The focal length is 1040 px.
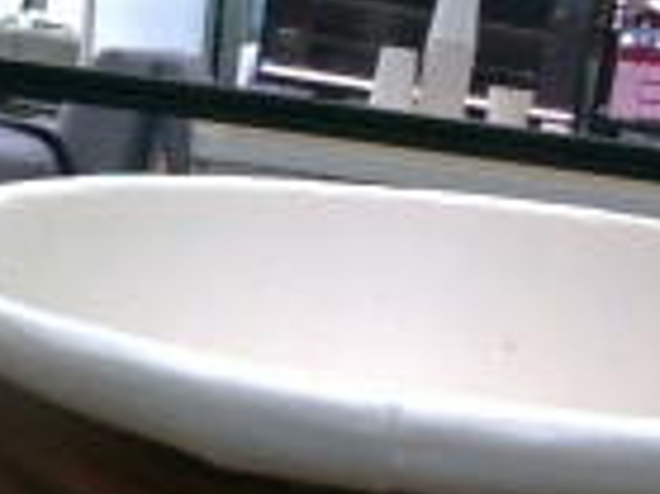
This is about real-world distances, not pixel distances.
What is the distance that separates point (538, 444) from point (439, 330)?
0.289ft

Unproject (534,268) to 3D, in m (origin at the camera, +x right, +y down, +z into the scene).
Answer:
(0.026, 0.003, 0.132)

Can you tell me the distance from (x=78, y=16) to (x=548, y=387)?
4891 mm

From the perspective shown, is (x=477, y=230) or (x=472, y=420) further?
(x=477, y=230)

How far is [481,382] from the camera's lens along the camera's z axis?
0.134 metres

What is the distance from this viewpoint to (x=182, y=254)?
0.386ft

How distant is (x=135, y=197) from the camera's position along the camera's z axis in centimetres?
11.0

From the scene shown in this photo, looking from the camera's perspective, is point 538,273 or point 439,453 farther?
point 538,273

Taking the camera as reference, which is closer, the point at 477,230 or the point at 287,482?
the point at 287,482

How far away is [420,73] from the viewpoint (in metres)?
1.654

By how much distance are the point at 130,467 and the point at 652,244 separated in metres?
0.087

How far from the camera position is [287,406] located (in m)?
0.048

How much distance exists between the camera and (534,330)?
13.2cm

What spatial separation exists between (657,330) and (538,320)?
0.051 feet

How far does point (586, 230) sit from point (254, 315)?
0.042 metres

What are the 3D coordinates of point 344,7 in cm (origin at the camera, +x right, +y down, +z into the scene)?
(2.6, -41.3, 186.2)

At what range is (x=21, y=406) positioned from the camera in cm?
5.6

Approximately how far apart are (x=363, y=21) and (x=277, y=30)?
0.495 feet

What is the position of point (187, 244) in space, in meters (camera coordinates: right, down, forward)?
(-0.016, 0.000, 0.118)

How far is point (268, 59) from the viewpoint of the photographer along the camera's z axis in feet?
6.117

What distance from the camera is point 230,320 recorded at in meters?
0.123
